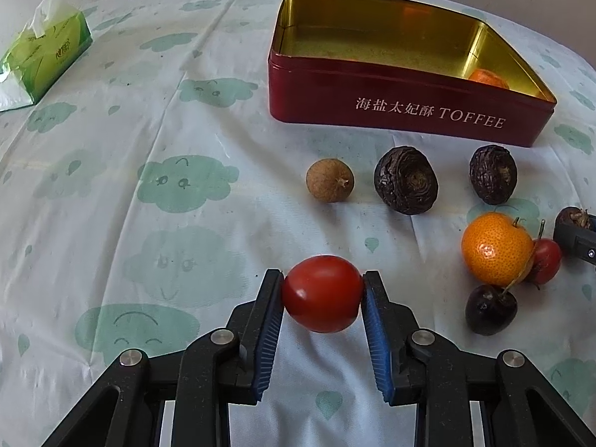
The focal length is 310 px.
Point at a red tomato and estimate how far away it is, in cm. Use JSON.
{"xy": [322, 301], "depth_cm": 10.2}
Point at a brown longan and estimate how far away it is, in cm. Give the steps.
Pixel: (330, 181)
Endpoints: (305, 180), (354, 180)
Size in the image = 354 − 305 = 49 px
True size ≈ 2.6 cm
Distance = focal length × true size ÷ size in the image = 310 × 2.6 ÷ 49 = 16.4 cm
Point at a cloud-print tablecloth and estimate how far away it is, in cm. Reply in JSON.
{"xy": [170, 241], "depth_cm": 14.9}
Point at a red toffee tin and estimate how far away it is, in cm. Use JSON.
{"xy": [410, 113], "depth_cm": 20.5}
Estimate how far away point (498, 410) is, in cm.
5.3
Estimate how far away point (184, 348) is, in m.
0.118
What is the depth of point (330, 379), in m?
0.117
